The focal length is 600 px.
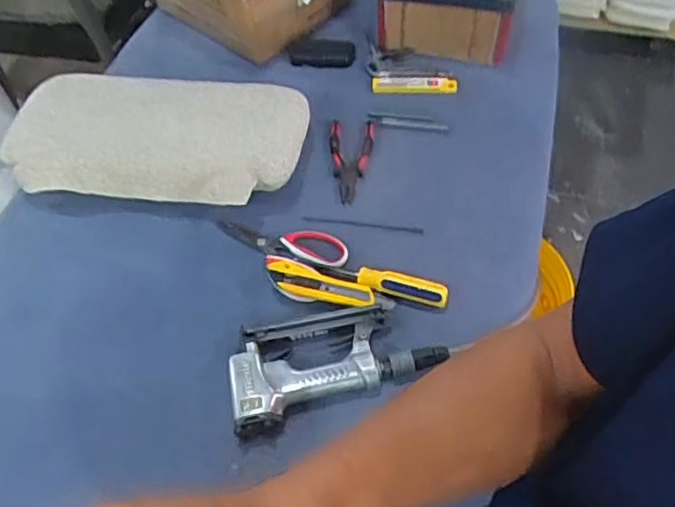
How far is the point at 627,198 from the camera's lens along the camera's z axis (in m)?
1.706

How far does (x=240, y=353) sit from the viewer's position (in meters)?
0.706

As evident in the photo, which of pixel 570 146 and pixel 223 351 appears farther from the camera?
pixel 570 146

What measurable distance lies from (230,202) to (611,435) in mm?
608

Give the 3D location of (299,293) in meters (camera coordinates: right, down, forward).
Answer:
(-0.048, 0.050, 0.755)

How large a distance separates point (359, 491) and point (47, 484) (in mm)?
567

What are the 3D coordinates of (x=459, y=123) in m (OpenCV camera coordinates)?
(0.187, -0.199, 0.923)

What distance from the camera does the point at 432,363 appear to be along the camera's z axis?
0.698m

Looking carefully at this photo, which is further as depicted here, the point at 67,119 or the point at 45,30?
the point at 45,30

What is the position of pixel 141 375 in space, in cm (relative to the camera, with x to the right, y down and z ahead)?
(-24.1, 15.0, 74.2)

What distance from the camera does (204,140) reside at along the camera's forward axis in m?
0.842

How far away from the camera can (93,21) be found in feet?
6.667

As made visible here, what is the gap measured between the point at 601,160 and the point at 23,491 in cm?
164.3

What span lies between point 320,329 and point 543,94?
0.563 meters

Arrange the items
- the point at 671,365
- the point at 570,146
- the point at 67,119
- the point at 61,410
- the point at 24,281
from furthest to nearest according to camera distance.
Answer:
the point at 570,146 > the point at 67,119 > the point at 24,281 > the point at 61,410 > the point at 671,365

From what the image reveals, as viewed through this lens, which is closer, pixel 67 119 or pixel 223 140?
pixel 223 140

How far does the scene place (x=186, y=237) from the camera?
84.0cm

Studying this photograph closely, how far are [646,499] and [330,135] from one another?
70.2 centimetres

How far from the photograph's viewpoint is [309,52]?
3.248 feet

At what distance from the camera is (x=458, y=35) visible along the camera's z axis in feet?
2.951

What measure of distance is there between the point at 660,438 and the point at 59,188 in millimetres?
827

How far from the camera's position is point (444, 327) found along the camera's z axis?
0.731m

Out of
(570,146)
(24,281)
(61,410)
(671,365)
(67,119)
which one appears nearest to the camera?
(671,365)
